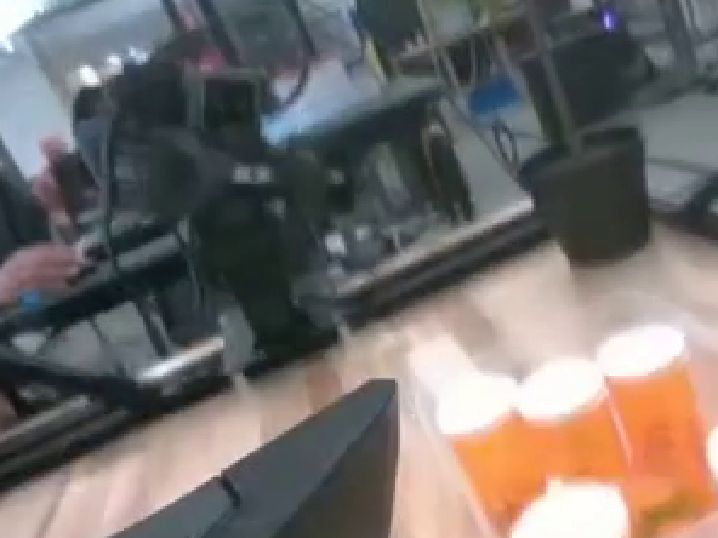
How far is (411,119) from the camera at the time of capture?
1.309 meters

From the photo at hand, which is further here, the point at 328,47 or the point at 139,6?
the point at 139,6

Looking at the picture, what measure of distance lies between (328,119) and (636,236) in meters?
0.722

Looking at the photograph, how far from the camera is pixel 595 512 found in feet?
0.931

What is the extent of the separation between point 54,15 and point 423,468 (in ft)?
13.019

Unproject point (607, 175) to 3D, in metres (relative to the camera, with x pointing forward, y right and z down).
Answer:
(0.644, 0.211, -0.079)

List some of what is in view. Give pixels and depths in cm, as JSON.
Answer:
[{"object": "bottles", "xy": [566, 437], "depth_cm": 36.4}]

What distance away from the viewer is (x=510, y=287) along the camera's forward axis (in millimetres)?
725

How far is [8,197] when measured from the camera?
3524 millimetres

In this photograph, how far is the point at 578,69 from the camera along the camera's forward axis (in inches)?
179.15

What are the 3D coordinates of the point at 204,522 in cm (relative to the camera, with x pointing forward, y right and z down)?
(6.8, -1.2, 2.1)

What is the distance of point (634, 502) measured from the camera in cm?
34.2

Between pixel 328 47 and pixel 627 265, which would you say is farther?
pixel 328 47

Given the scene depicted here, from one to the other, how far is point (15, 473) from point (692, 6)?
4.371 metres

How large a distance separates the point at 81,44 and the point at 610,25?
2775 millimetres

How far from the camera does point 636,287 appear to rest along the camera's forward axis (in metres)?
0.609

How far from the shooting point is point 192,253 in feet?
2.423
